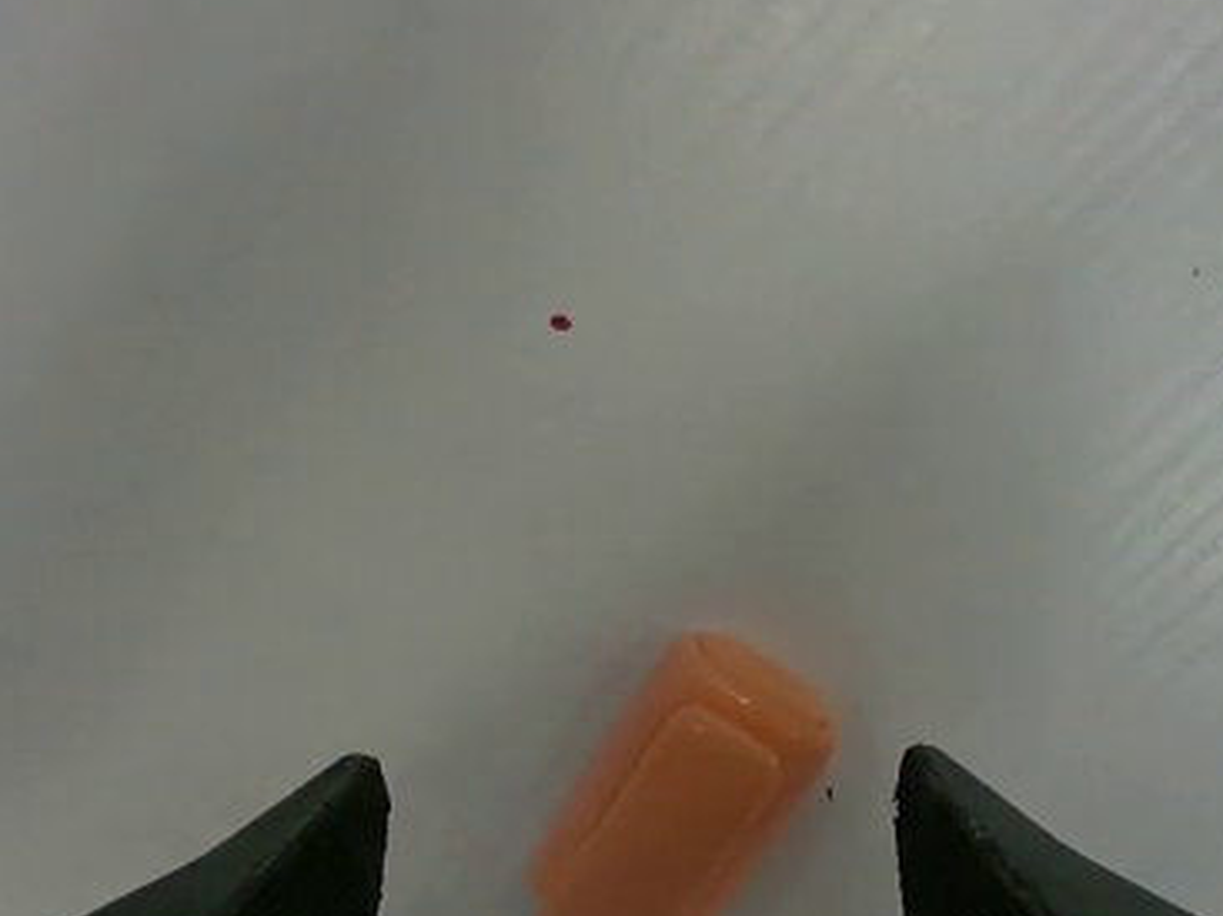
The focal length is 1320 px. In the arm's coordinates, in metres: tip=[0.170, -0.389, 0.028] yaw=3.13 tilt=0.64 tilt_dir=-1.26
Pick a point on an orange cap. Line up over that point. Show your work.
Orange cap: at (720, 740)
Going straight down, the gripper lands at: (641, 769)
Gap right in the image: about 0.009 m
Gap up in the image: about 0.004 m
Image right, in the arm's axes = (cos(yaw), sin(yaw)) = (cos(3.13), sin(3.13)) = (-1.000, 0.012)
Image up, in the arm's axes = (-sin(yaw), cos(yaw)) = (-0.012, -1.000)
Move = gap right * image right + gap up * image up = 0.009 * (-1.000, 0.012) + 0.004 * (-0.012, -1.000) = (-0.009, -0.004) m
Target = tip + move = (0.170, -0.389) + (-0.009, -0.004) = (0.161, -0.393) m
Length of the move = sqrt((-0.009)^2 + (-0.004)^2) = 0.010 m
Lined up already (within 0.02 m)? 0.010 < 0.02, so yes
